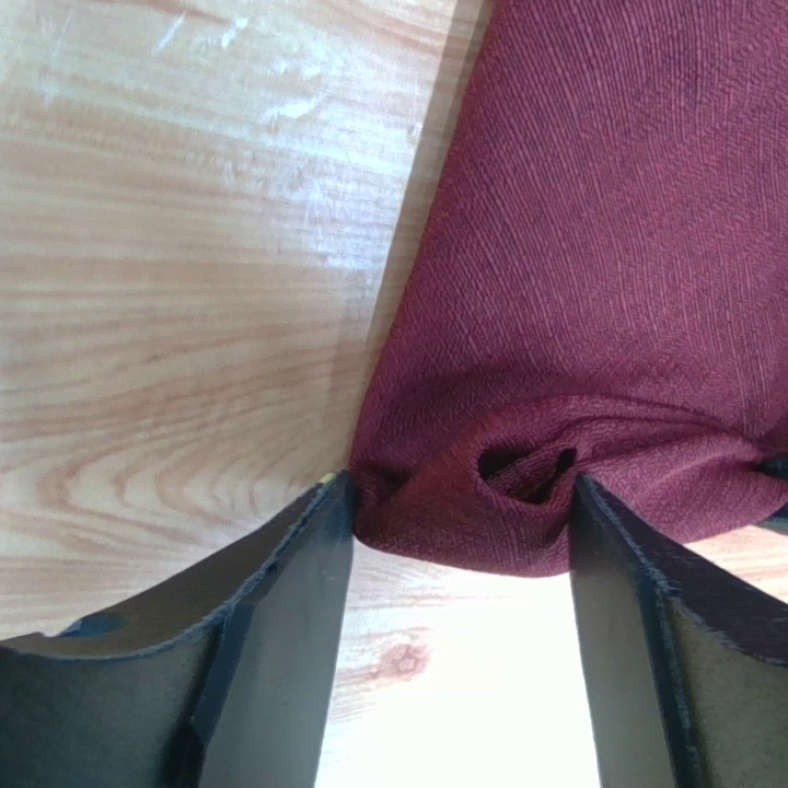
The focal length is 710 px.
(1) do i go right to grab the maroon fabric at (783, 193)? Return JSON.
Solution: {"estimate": true}
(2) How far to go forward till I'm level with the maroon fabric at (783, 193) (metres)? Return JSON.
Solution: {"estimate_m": 0.069}
